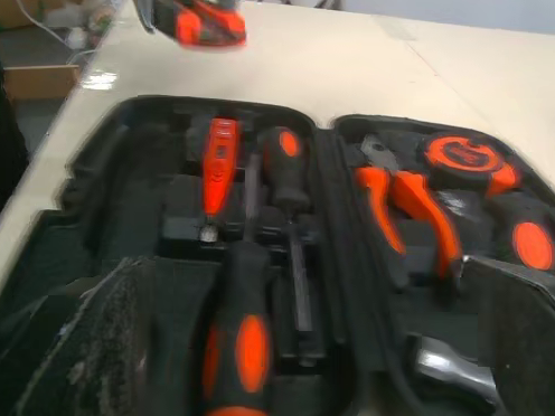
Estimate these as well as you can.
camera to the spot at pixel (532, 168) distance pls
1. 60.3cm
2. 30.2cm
2
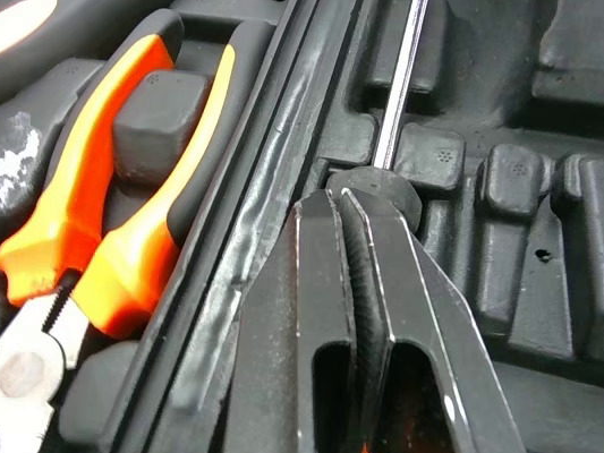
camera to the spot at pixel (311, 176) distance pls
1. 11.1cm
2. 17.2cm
1
